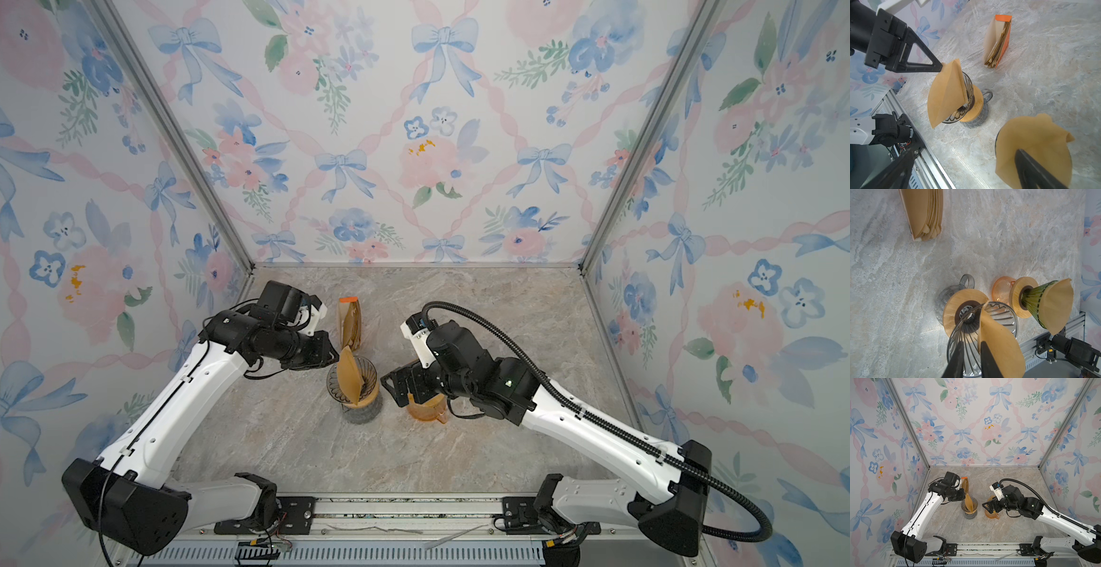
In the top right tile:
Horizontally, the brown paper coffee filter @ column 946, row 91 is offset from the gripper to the left.
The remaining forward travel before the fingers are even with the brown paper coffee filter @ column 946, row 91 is 104 mm.
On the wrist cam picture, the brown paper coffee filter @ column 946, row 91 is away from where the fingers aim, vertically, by 9 mm up.
